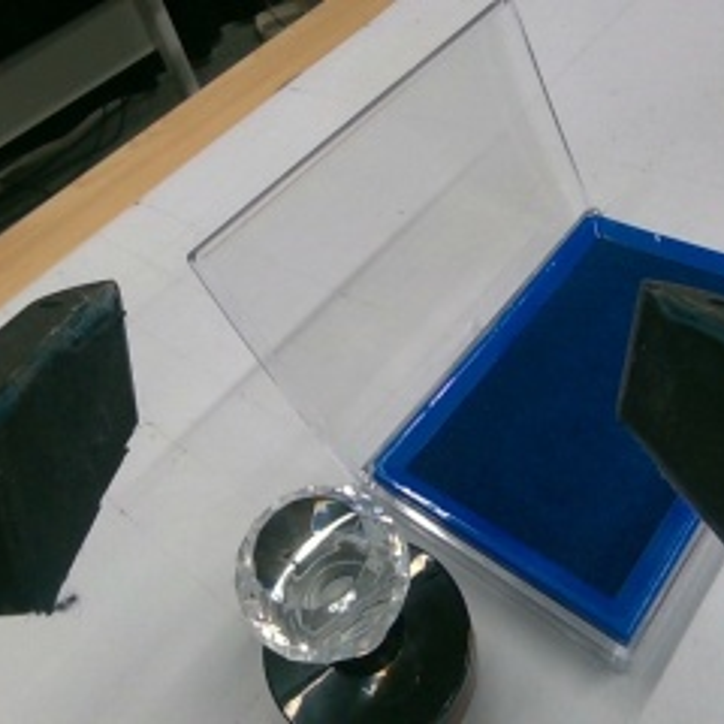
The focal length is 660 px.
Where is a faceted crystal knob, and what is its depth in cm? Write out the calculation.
Position in the image: (324, 565)
Opposite edges: (236, 574), (408, 574)
Size in pixels = 408 - 236 = 172 px
Actual size ~ 3.3 cm
Depth = focal length * actual size / size in pixels = 660 * 3.3 / 172 = 12.7 cm
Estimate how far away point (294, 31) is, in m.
0.483
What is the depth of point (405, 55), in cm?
38.7
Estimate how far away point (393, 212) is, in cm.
19.5
